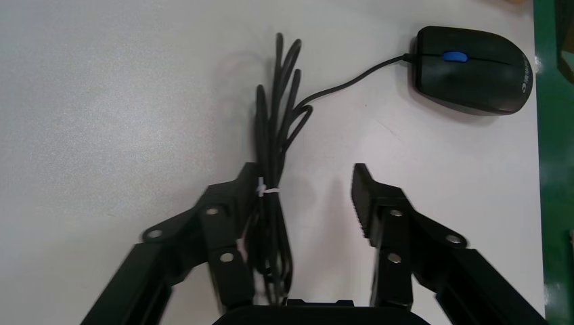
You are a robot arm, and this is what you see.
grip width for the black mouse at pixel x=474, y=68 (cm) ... 5
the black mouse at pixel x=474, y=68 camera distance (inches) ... 8
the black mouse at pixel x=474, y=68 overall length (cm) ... 9
